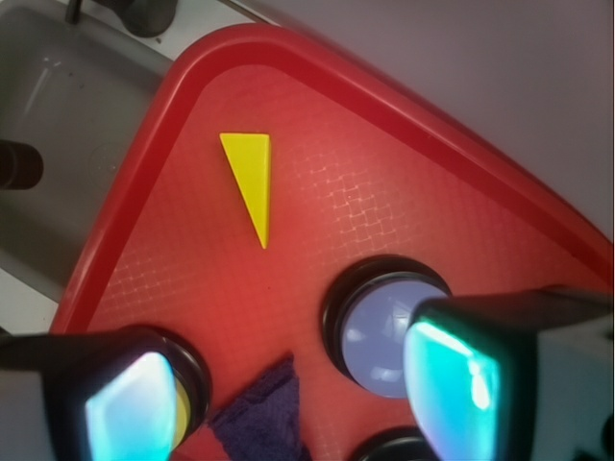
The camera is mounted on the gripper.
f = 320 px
How far back from the lens is the wedge @ 250,181? Answer in a sentence.
Answer: The wedge @ 250,181 has a depth from the camera of 16.5 cm.
How far back from the lens is the spot at pixel 381,18? Answer in a sentence.
Answer: The distance between the camera and the spot at pixel 381,18 comes out to 17.2 cm.
Straight-line distance, the wedge @ 250,181 to the spot at pixel 61,264? Answer in a sentence.
Answer: The actual distance between the wedge @ 250,181 and the spot at pixel 61,264 is close to 14.0 cm.
